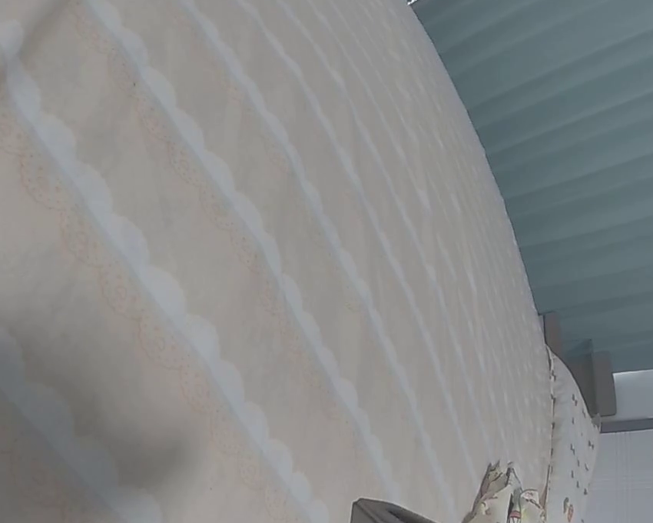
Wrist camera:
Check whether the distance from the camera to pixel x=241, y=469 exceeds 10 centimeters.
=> Yes.
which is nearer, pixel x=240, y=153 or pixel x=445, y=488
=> Pixel x=240, y=153.
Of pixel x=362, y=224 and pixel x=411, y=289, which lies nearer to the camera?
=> Pixel x=362, y=224.
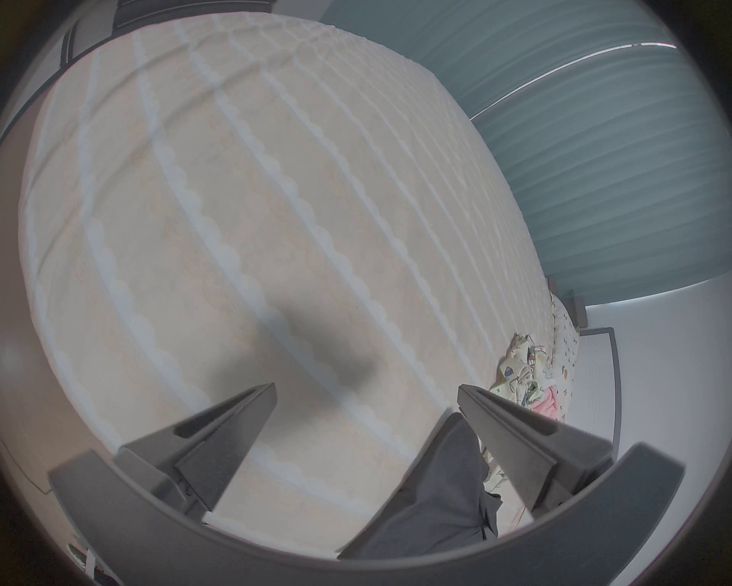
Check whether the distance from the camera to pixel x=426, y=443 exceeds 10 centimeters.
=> Yes.
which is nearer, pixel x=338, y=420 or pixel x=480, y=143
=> Pixel x=338, y=420.
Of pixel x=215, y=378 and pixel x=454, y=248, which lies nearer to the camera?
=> Pixel x=215, y=378.
